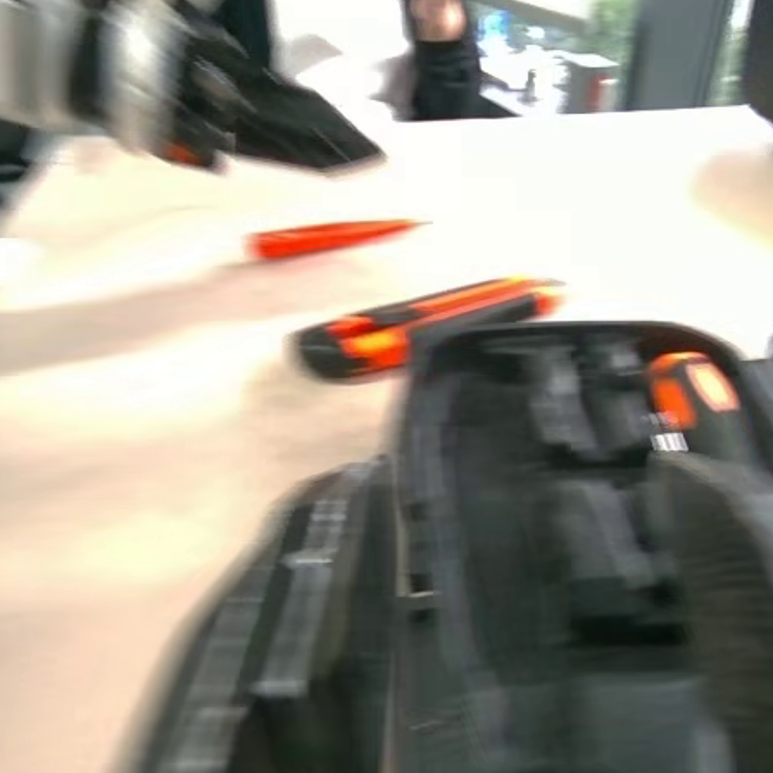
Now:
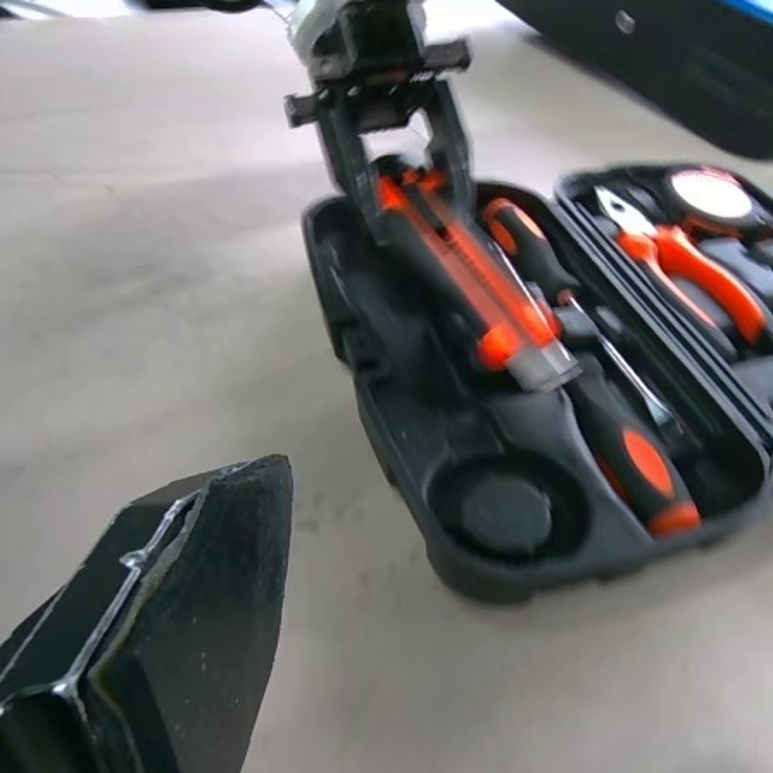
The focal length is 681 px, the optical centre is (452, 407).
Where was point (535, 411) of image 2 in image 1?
[654, 713]
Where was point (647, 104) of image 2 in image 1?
out of view
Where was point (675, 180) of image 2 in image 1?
out of view
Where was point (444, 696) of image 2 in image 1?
out of view
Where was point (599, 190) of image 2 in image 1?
out of view
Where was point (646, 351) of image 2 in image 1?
out of view
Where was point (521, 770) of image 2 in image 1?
out of view
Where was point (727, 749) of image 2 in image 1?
out of view
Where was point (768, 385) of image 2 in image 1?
out of view
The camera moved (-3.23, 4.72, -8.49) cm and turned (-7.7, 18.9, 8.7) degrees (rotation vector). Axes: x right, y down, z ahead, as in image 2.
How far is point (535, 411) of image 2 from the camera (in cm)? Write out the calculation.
In image 1: (654, 713)
Lens distortion: small
Without the rotation = (654, 713) rotated by (7.7, -18.9, -8.7) degrees = (453, 583)
Disparity in y = 583 - 411 = 172 px
Pixels from centre = 583 - 407 = 176 px
Depth = (focal length · move down - pixels from centre · move ahead) / disparity = (681 · 4.72 - 176 · (-8.49)) / 172 = (3214.32 - (-1494.24)) / 172 = 4708.56 / 172 = 27.4 cm
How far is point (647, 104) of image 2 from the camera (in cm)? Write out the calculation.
In image 1: out of view, so can't triangulate
Estimated depth ≈ 58.8 cm
